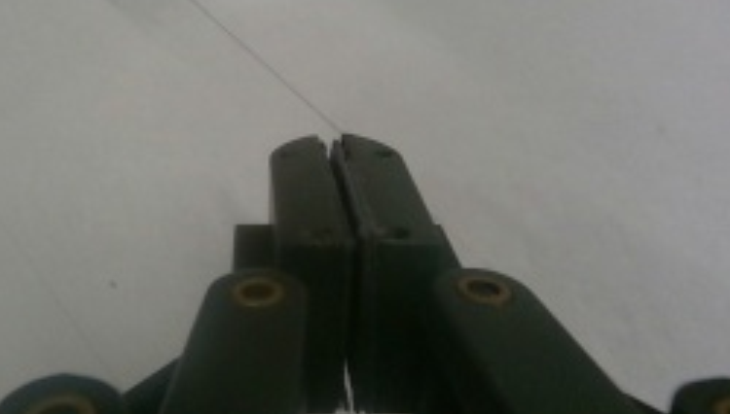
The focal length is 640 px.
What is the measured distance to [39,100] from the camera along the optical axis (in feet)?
0.625

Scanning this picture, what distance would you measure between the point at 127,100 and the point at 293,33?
2.22 inches

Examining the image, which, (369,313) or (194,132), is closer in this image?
(369,313)

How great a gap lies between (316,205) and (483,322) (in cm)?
3.0

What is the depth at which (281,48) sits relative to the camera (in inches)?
7.61

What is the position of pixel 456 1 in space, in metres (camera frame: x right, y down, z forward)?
(0.028, -0.063, 0.196)

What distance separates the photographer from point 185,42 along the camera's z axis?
0.195m

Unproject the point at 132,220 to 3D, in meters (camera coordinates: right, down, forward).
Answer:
(-0.067, 0.004, 0.178)

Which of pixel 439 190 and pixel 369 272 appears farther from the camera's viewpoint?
pixel 439 190

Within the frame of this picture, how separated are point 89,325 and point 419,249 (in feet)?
0.406

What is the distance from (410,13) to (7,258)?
0.467 ft

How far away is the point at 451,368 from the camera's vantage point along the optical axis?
7.0 cm

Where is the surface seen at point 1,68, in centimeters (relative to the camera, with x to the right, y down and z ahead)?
(-12.2, -4.6, 19.5)

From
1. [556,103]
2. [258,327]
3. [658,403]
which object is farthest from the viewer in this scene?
[556,103]

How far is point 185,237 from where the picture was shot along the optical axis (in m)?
0.176

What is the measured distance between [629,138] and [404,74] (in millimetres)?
63

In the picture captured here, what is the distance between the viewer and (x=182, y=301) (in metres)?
0.171

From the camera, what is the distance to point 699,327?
0.167 meters

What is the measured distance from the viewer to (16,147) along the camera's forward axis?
0.186 m

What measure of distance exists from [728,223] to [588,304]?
0.042 metres

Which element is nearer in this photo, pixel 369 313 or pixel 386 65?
pixel 369 313

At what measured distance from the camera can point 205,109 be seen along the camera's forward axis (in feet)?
0.616

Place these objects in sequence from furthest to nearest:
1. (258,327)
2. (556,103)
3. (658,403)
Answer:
(556,103) → (658,403) → (258,327)
